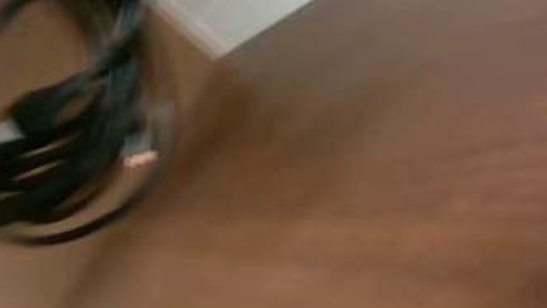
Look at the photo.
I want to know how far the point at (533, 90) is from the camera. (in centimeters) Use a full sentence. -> The range from the camera to the point at (533, 90) is 36.5 centimeters.
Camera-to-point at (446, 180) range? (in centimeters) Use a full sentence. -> Along the camera's viewing axis, the point at (446, 180) is 36.9 centimeters out.
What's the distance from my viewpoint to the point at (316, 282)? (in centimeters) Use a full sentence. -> The depth of the point at (316, 282) is 39.7 centimeters.
